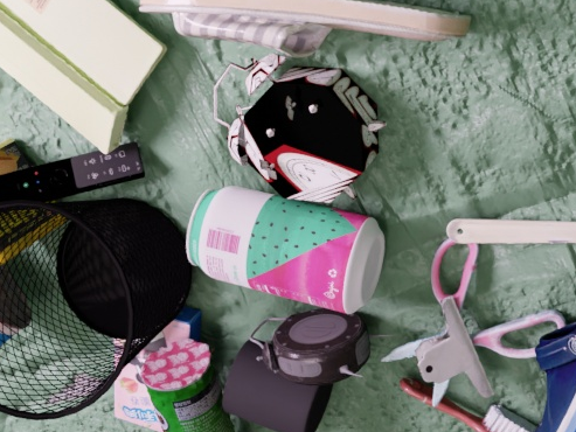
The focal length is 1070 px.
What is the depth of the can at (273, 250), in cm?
96.9
